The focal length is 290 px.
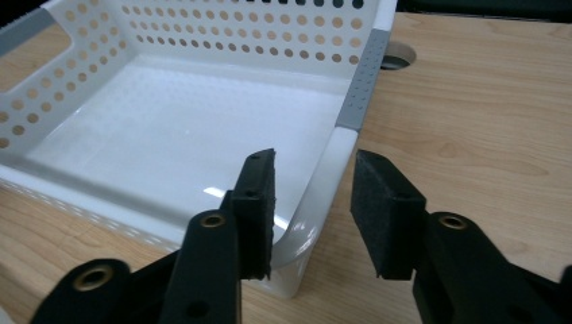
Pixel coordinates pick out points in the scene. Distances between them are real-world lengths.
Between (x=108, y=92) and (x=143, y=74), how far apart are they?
3.9cm

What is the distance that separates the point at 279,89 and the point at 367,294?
184 millimetres

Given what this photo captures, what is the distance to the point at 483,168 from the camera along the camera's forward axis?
19.3cm

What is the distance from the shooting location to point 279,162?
0.22 m

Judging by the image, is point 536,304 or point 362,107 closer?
point 536,304

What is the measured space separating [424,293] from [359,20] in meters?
0.21

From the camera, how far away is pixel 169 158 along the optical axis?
0.769 feet

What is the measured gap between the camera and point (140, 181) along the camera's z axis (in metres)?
0.22

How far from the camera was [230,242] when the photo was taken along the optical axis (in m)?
0.06

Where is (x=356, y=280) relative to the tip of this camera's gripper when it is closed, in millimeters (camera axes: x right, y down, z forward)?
(31, 56, 49)

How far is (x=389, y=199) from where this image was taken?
0.247 ft

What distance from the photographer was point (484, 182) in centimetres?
18.7

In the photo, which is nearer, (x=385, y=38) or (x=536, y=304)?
(x=536, y=304)

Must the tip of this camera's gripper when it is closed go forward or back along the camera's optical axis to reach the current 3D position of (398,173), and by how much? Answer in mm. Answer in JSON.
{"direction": "back", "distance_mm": 26}

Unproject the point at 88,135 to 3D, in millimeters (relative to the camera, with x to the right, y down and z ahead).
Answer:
(-178, -25, 263)

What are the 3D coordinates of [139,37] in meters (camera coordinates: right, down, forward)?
(-0.156, -0.135, 0.313)

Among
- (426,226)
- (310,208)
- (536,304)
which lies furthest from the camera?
(310,208)

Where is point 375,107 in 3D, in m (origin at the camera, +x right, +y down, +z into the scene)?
(0.075, -0.046, 0.241)

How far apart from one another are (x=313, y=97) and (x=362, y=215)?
0.18 m

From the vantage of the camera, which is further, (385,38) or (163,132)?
(163,132)

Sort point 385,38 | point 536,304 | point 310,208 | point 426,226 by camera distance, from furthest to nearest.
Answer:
point 385,38
point 310,208
point 426,226
point 536,304

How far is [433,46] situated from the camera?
0.926ft

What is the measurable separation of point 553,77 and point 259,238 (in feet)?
0.95

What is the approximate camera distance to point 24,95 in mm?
247

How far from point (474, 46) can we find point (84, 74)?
377 millimetres

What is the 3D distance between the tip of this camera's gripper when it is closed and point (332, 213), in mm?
82

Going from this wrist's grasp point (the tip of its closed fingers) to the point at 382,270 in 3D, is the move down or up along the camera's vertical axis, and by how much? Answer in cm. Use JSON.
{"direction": "down", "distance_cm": 2.2}
